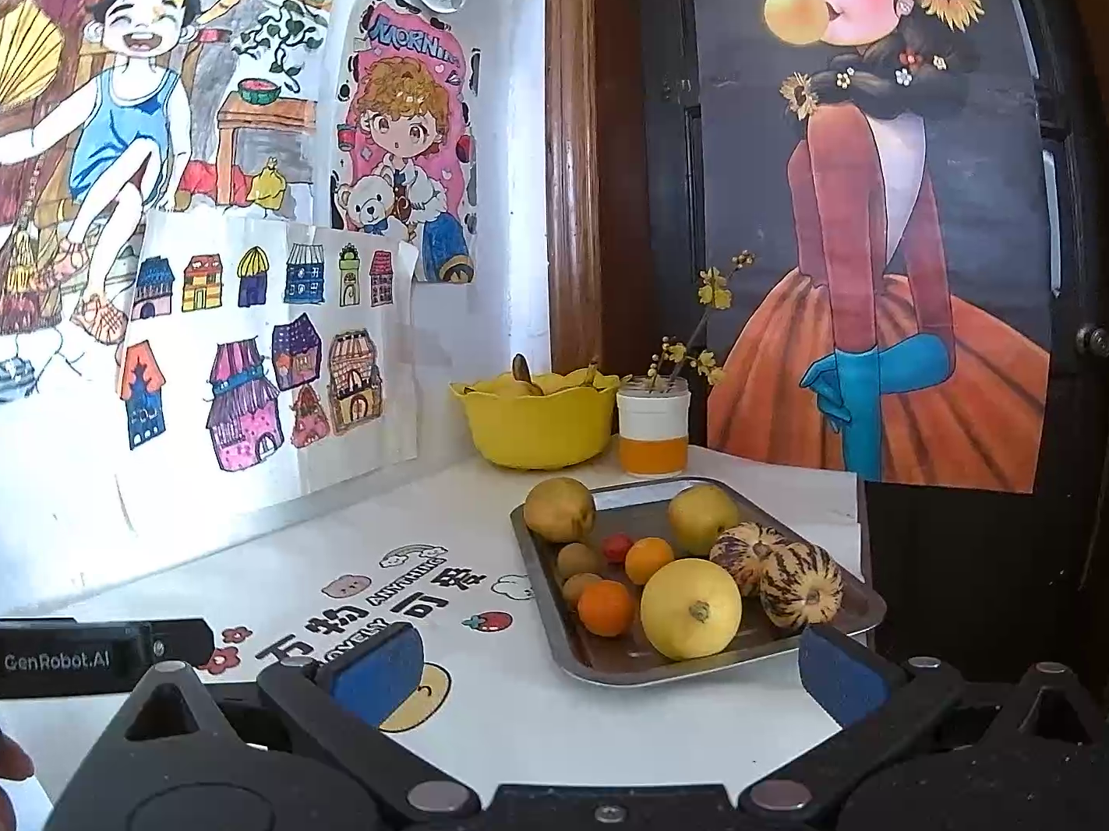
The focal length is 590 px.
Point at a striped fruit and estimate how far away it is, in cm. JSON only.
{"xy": [800, 582], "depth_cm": 31.0}
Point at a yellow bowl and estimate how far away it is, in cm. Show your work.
Location: (566, 427)
Endpoints: (469, 422), (612, 421)
Apparent size = sqrt((612 - 469)^2 + (422 - 421)^2) = 143 px
True size ≈ 16.8 cm
Distance from the camera = focal length * true size / apparent size = 590 * 16.8 / 143 = 69.3 cm
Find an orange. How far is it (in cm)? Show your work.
Location: (605, 606)
Endpoints: (601, 635), (610, 580)
Apparent size = sqrt((610 - 601)^2 + (635 - 580)^2) = 56 px
True size ≈ 3.3 cm
Distance from the camera = focal length * true size / apparent size = 590 * 3.3 / 56 = 34.8 cm
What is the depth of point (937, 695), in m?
0.072
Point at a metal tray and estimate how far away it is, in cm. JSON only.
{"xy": [636, 508], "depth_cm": 55.2}
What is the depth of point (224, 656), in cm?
29.3
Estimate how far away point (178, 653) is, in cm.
15.4
